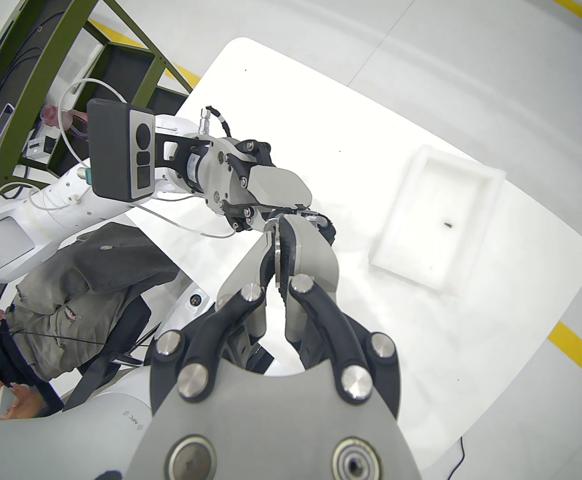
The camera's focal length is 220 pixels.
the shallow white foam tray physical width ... 17.4 centimeters
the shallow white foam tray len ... 26.0 centimeters
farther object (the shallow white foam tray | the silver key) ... The shallow white foam tray
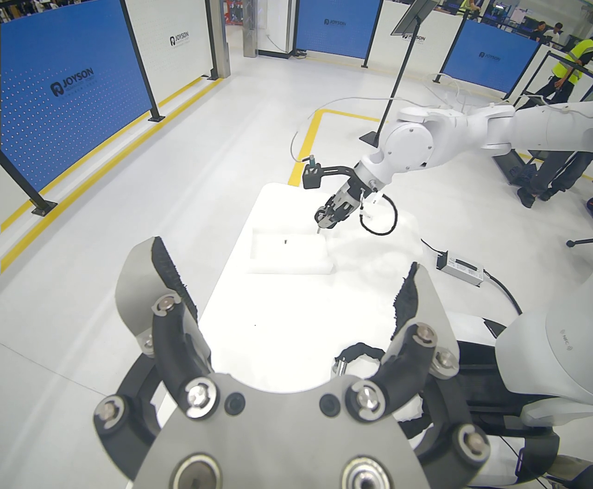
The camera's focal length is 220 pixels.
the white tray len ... 24.6 centimeters
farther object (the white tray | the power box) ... The power box
